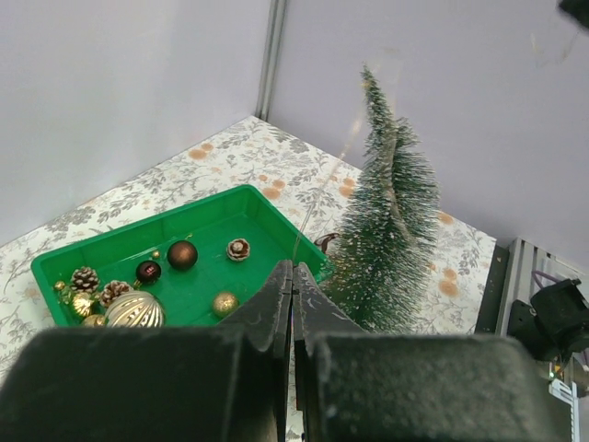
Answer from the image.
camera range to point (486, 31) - 67.3 centimetres
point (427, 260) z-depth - 33.9 centimetres
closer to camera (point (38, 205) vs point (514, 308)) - Point (38, 205)
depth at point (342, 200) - 81.3 centimetres
